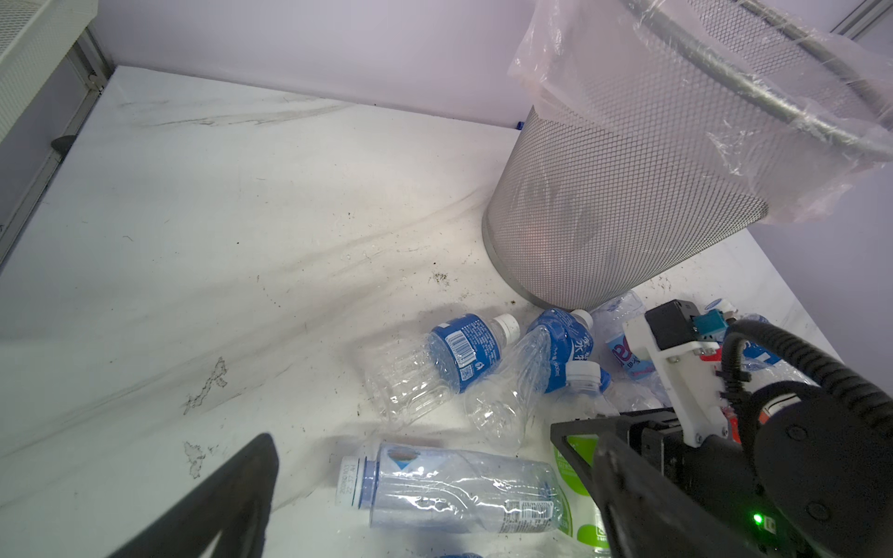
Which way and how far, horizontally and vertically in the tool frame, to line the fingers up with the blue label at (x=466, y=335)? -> You'd move 3.0 centimeters right and 9.5 centimeters down.
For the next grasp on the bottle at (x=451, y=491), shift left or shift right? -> Easy: right.
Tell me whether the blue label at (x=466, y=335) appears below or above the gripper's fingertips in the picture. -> The blue label at (x=466, y=335) appears above the gripper's fingertips in the picture.
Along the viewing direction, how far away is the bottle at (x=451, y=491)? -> I'd say 25.4 centimeters.
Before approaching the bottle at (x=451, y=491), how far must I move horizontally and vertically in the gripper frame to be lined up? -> Move 1.2 centimeters right and 17.3 centimeters down.
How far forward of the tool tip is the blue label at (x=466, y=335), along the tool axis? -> Roughly 18.1 centimeters.
